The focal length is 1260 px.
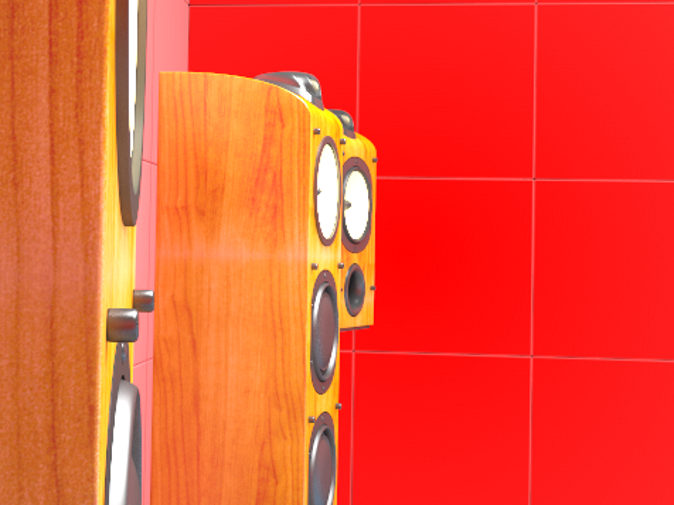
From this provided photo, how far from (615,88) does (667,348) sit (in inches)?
29.1

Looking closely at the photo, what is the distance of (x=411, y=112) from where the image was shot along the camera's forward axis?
11.8ft

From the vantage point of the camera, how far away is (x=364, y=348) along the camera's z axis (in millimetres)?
3616

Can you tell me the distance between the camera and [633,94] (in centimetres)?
358

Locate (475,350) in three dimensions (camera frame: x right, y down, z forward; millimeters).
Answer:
(388, 275, 3600)

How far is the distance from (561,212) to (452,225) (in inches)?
12.0

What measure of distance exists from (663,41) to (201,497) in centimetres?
230

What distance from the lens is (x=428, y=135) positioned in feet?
11.8

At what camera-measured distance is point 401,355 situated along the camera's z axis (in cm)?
361

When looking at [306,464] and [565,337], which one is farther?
[565,337]

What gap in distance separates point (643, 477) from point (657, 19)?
4.19 ft

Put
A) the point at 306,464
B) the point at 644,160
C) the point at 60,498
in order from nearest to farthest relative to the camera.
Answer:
1. the point at 60,498
2. the point at 306,464
3. the point at 644,160

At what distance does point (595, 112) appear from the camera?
11.7ft

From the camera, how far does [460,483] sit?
11.8 ft

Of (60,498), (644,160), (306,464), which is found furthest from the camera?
(644,160)

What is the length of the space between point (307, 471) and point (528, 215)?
6.41 ft

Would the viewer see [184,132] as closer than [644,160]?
Yes

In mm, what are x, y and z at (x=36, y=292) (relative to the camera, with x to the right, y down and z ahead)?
(-78, 10, 323)

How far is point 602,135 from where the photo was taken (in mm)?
3581

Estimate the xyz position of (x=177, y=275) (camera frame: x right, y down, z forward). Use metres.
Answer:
(-0.23, 0.03, 1.80)

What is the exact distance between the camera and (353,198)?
2.41 meters

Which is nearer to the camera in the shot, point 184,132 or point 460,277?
point 184,132

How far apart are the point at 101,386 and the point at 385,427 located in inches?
131
